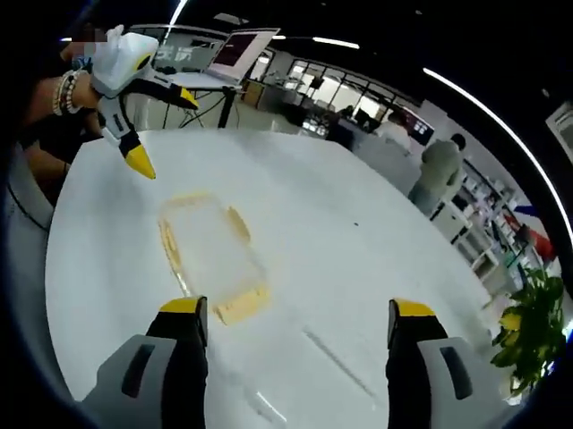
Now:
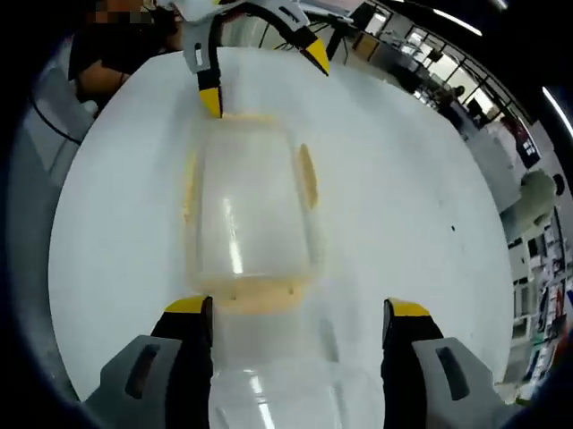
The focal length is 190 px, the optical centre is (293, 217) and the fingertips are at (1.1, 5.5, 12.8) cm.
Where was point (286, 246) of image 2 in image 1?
[242, 269]
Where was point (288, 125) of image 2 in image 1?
[214, 193]
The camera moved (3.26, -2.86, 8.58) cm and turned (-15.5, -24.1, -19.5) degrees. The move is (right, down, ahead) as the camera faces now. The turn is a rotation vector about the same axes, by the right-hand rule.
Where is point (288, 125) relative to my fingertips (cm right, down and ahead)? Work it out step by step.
Same point in image 1: (214, 193)
Lens distortion: too large to triangulate
Estimated depth ≈ 21.3 cm
Right of the camera ≈ -0.6 cm
Down from the camera ≈ -11.3 cm
From the fingertips = (right, down, depth) − fingertips = (-0.6, -11.3, 21.3) − (1.1, 5.5, 12.8) = (-1.7, -16.8, 8.5) cm
If I closed now, would that point be between the fingertips? no
